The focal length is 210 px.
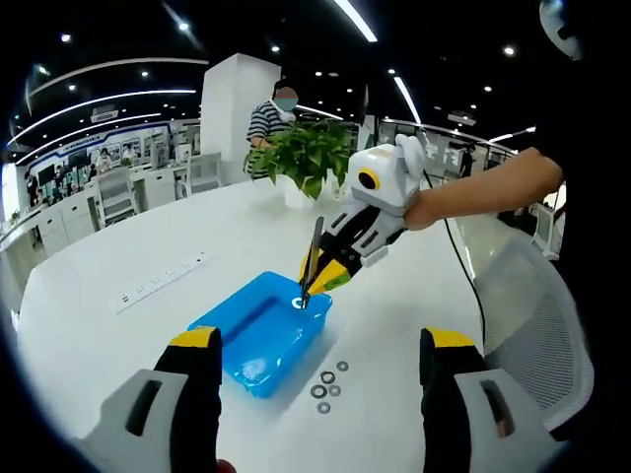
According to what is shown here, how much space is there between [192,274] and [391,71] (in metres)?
4.323

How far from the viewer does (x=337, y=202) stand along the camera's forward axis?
35.01 inches

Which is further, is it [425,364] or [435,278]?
[435,278]

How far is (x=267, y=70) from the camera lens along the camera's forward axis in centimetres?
263.2

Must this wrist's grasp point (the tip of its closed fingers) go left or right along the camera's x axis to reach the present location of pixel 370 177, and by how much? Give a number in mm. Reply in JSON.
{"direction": "right", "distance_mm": 47}

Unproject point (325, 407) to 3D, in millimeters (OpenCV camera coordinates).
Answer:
(7, 192, 176)

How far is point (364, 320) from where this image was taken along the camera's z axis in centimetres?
30.8

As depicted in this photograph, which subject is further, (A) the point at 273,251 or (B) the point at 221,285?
(A) the point at 273,251

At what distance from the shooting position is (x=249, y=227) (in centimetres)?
60.2

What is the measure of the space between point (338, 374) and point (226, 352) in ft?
0.492

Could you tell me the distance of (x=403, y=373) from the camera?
21.5 centimetres

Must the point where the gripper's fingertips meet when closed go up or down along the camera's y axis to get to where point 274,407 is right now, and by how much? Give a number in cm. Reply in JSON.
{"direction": "down", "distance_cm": 13.2}

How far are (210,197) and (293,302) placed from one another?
80.9 centimetres

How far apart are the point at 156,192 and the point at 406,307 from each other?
2.576 metres

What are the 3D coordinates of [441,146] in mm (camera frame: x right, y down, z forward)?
(3331, -2494, 4619)

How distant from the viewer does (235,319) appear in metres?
0.269

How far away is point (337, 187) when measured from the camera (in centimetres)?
86.3

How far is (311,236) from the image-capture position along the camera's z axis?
22.69 inches

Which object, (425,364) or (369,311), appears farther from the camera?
(369,311)

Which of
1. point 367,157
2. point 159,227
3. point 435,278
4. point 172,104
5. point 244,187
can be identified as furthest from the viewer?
point 172,104

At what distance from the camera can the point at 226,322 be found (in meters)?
0.253

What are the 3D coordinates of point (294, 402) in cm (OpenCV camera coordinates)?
(-2.9, 18.7, 18.0)

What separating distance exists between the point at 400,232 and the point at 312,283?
0.115 m

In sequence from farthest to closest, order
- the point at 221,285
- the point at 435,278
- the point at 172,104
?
the point at 172,104 > the point at 435,278 > the point at 221,285

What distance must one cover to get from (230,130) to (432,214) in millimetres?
3171

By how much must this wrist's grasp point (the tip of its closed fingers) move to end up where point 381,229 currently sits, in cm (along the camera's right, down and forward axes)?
(6.4, -6.7, 10.9)

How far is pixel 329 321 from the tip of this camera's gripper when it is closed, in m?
0.203
